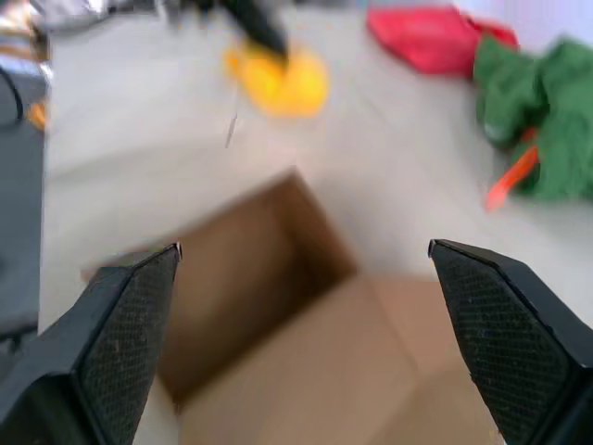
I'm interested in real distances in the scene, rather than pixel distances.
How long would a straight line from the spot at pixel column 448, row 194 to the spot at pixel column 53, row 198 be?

I'd say 394 millimetres.

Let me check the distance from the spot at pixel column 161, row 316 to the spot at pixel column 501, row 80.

Approximately 529 millimetres.

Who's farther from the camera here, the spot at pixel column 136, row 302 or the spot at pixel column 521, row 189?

The spot at pixel column 521, row 189 sits farther back.

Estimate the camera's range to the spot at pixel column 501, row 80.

It's about 469 millimetres away.

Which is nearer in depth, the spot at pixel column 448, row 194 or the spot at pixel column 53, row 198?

Should be the spot at pixel column 53, row 198.

